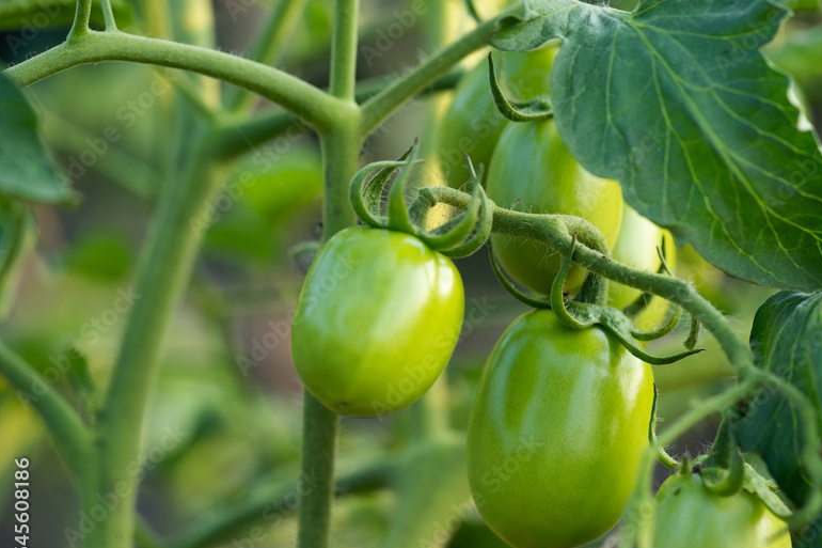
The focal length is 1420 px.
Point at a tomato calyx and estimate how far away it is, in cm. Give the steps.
Location: (588, 311)
Opposite edges: (488, 253), (684, 358)
Apparent size = sqrt((684 - 488)^2 + (358 - 253)^2) = 222 px
Actual size: about 5.8 cm
Depth = focal length * actual size / apparent size = 1420 * 5.8 / 222 = 37.1 cm
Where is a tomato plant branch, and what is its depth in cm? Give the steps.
Location: (424, 75)
Opposite edges: (361, 123), (502, 17)
Apparent size = sqrt((502 - 361)^2 + (123 - 17)^2) = 176 px
Actual size: about 4.5 cm
Depth = focal length * actual size / apparent size = 1420 * 4.5 / 176 = 36.3 cm
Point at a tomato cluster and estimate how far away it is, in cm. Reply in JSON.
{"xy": [543, 377], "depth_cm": 36.3}
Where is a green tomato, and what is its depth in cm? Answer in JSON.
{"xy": [556, 434], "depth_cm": 35.9}
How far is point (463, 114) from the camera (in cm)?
42.3
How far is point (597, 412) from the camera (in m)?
0.361
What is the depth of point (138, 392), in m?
0.496
